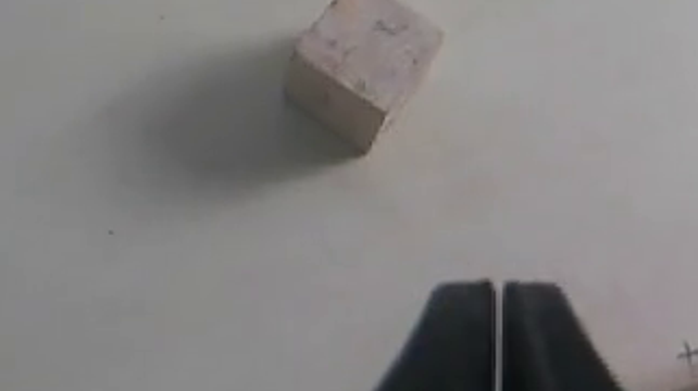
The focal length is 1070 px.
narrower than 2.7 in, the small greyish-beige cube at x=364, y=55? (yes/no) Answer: Yes
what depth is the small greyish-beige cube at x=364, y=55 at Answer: About 35.9 cm.
